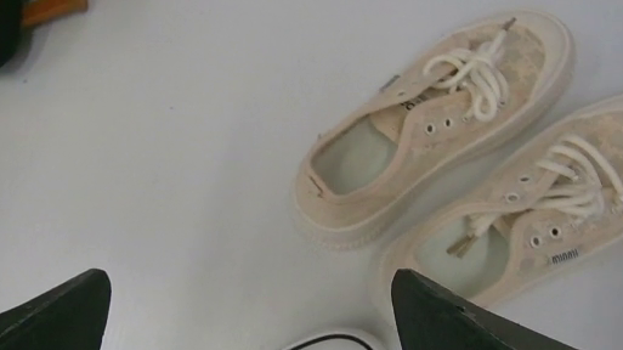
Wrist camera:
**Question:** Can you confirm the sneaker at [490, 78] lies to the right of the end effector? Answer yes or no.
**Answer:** yes

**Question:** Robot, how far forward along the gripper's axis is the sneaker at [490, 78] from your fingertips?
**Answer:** 17.6 centimeters

